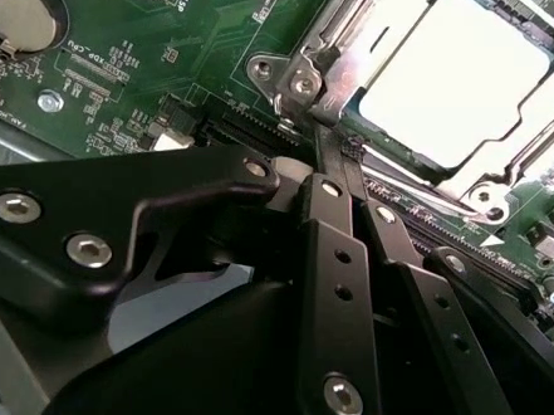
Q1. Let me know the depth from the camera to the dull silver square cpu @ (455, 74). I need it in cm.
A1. Somewhere near 13.6 cm.

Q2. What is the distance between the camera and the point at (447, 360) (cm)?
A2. Its depth is about 7.8 cm.

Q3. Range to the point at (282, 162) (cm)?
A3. Somewhere near 12.8 cm.

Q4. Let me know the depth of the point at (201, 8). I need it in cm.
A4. It's roughly 14.0 cm from the lens.

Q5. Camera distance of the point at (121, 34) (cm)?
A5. 14.6 cm from the camera.

